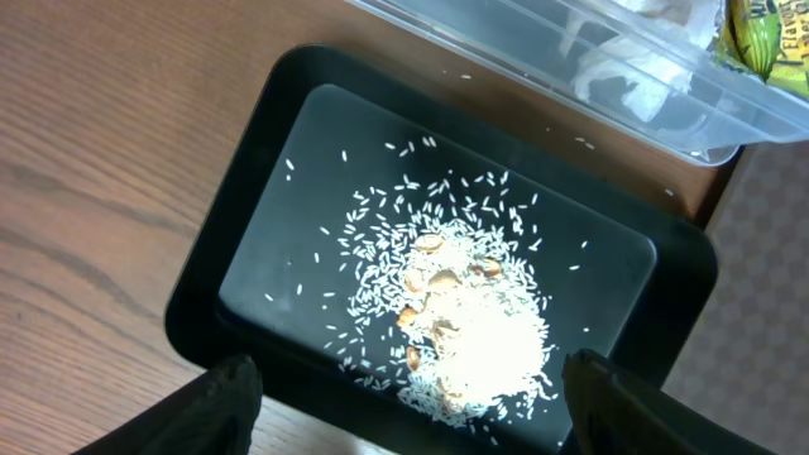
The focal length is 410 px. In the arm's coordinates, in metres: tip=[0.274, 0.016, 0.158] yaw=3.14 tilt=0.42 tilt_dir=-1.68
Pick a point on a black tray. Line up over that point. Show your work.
Black tray: at (335, 108)
Spot straight below the gripper: (393, 270)
Error right in the image ≈ -0.036 m
Error up in the image ≈ 0.100 m
Image right, in the arm's axes = (cos(yaw), sin(yaw)) = (cos(3.14), sin(3.14)) = (-1.000, 0.002)
Image up, in the arm's axes = (-sin(yaw), cos(yaw)) = (-0.002, -1.000)
Move = error right · image right + error up · image up = -0.036 · (-1.000, 0.002) + 0.100 · (-0.002, -1.000) = (0.036, -0.100) m
Goal = tip + move = (0.274, 0.016) + (0.036, -0.100) = (0.310, -0.084) m
Distance to move = √(0.036² + (-0.100)²) = 0.106 m
Lined up before moving (within 0.02 m)? 0.106 ≥ 0.02, so no
